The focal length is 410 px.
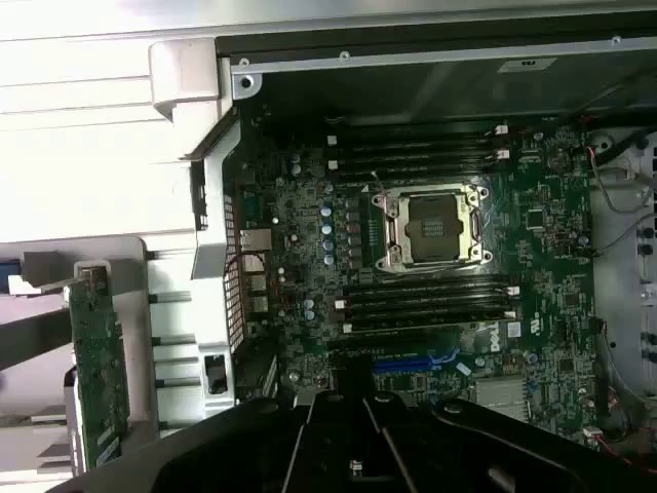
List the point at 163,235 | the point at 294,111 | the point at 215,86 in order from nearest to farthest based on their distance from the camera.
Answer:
the point at 215,86 → the point at 294,111 → the point at 163,235

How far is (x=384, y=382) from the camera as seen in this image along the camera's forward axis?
35.4 cm

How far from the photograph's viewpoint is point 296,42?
0.648ft

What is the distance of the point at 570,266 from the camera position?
1.161 feet

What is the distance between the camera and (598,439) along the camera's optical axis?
1.161 ft

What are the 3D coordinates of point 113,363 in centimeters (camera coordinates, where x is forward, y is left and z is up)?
(32.9, 17.6, -9.2)

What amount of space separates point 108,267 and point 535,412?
38.7 cm

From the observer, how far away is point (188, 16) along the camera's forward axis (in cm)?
35.7

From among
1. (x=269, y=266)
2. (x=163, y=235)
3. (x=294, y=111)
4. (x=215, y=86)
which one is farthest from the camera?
(x=163, y=235)

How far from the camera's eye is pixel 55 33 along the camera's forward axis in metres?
0.359

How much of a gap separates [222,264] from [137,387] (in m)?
0.232

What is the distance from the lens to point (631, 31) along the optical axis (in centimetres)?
20.2

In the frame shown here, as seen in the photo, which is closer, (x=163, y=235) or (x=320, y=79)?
(x=320, y=79)

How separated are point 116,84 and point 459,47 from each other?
1.003ft

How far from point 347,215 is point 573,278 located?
20.8 cm

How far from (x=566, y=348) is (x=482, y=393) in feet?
0.279

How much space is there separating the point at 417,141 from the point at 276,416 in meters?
0.296

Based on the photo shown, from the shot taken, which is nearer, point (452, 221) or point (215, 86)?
point (215, 86)

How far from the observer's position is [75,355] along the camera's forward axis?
28.5 cm

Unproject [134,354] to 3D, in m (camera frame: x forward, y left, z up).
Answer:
(0.366, 0.175, -0.094)

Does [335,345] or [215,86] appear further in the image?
[335,345]

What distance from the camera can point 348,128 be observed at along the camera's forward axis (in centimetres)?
34.0

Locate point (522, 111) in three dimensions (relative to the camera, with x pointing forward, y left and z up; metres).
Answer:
(0.340, -0.165, 0.119)
